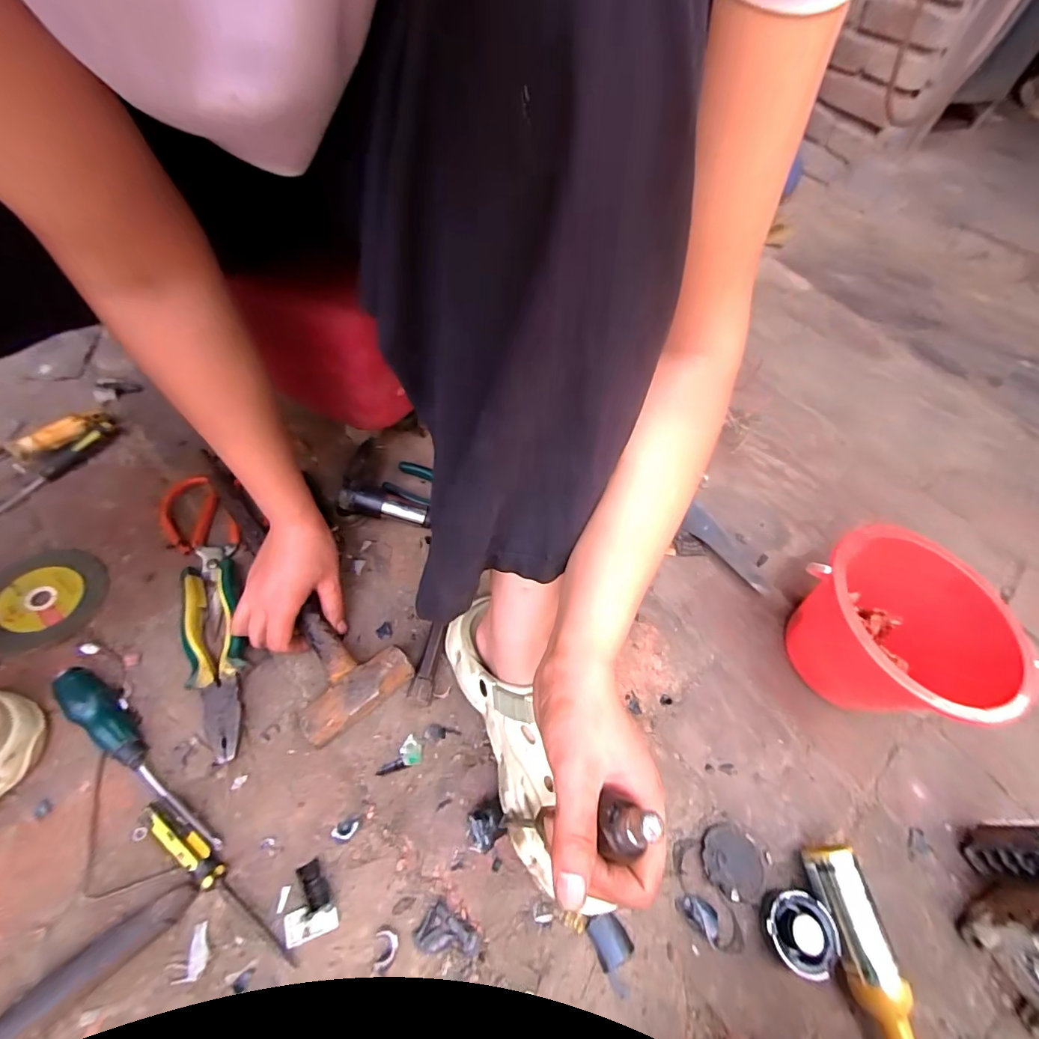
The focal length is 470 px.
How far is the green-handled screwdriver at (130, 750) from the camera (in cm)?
38.9
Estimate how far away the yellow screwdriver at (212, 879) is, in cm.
35.8
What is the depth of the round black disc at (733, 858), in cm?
40.5
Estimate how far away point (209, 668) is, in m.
0.42
